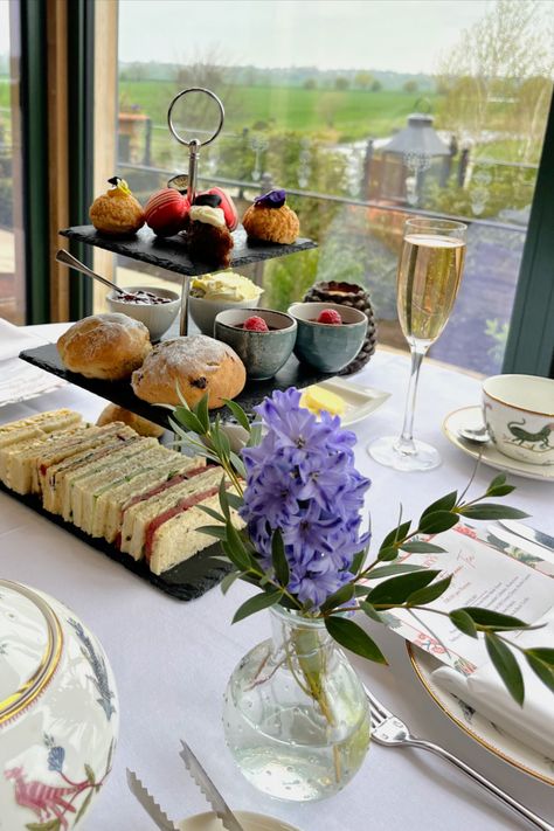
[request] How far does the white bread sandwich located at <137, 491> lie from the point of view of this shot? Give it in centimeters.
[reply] ~90.5 cm.
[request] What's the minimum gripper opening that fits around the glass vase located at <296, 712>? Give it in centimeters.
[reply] ~8.1 cm.
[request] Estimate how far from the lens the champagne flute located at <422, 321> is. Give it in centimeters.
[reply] ~104.4 cm.
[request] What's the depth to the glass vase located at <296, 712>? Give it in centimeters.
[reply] ~68.8 cm.
